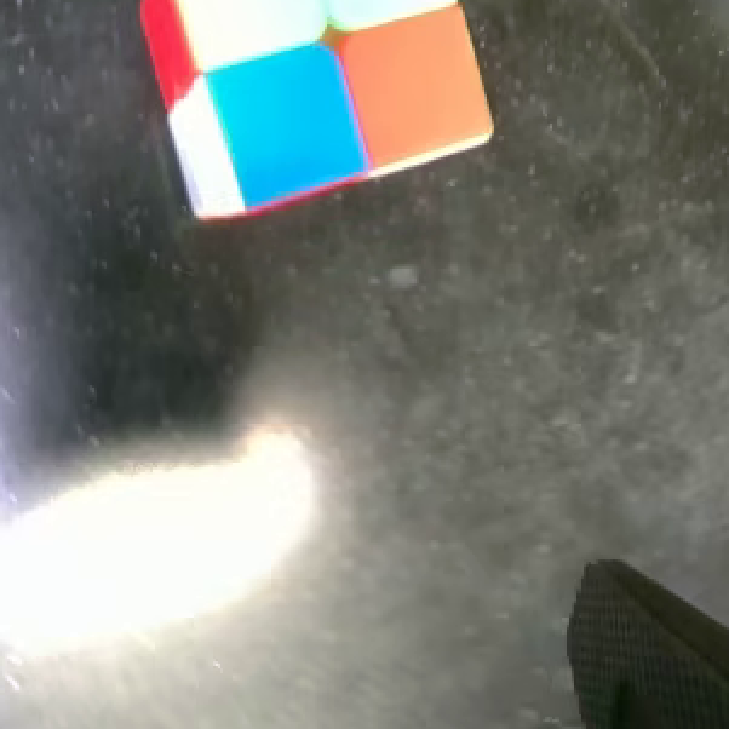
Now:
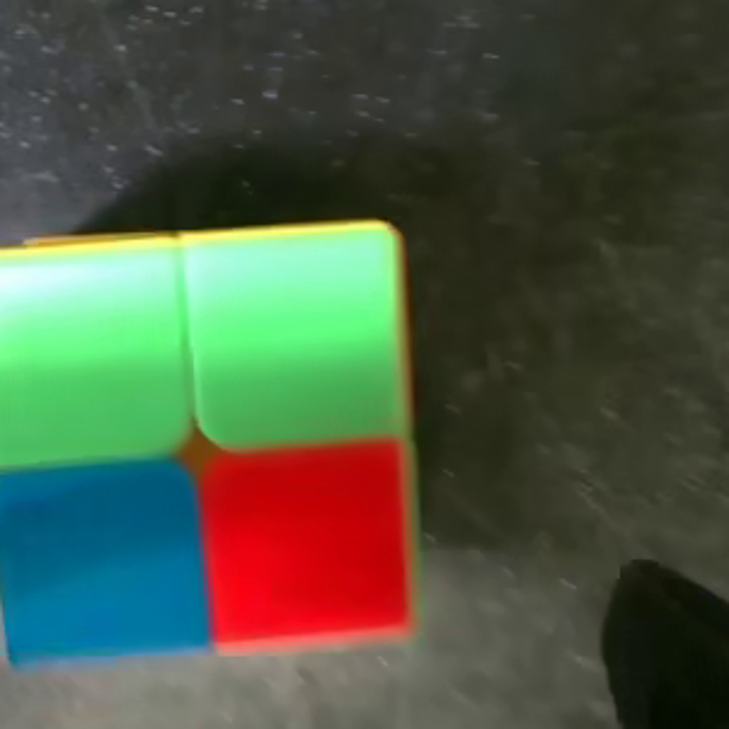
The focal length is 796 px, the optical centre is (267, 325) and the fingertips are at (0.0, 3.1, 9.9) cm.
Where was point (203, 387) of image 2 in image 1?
out of view
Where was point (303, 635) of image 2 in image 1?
[424, 152]
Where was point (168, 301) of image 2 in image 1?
out of view
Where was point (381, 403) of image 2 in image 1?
out of view
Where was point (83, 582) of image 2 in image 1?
[281, 139]
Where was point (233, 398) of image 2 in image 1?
out of view
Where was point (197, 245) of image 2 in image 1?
out of view
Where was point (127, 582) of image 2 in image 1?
[308, 134]
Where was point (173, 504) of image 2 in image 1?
[327, 73]
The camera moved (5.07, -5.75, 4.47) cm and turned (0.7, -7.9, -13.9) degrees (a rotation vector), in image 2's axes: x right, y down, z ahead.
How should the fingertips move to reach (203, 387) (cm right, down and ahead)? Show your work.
Match in image 1: out of view, so can't triangulate
Depth ~ 9.1 cm
Right of the camera = (x - centre x) * depth / focal length = (203 - 267) * 9.1 / 796 = -0.7 cm
Down from the camera = (y - centre y) * depth / focal length = (387 - 325) * 9.1 / 796 = 0.7 cm
From the fingertips = (right, down, depth) - fingertips = (-0.7, 0.7, 9.1) - (0.0, 3.1, 9.9) = (-0.7, -2.4, -0.8) cm
Between the fingers? no
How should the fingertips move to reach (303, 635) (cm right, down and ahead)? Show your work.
Match in image 1: (424, 152)
Lens distortion: small
Corrected for the turn = (424, 152) rotated by (-0.7, 7.9, 13.9) degrees = (578, 213)
Parallax in y = 213 - 635 = -422 px
Pixels from centre = 213 - 325 = -112 px
Depth = (focal length * move down - pixels from centre * move ahead) / parallax = (796 * (-5.75) - (-112) * 4.47) / (-422) = (-4577 - (-500.64)) / (-422) = -4076.36 / (-422) = 9.7 cm
Right of the camera = (x - centre x) * depth / focal length = (303 - 267) * 9.7 / 796 = 0.4 cm
Down from the camera = (y - centre y) * depth / focal length = (635 - 325) * 9.7 / 796 = 3.8 cm
From the fingertips = (right, down, depth) - fingertips = (0.4, 3.8, 9.7) - (0.0, 3.1, 9.9) = (0.4, 0.7, -0.2) cm
Between the fingers? yes
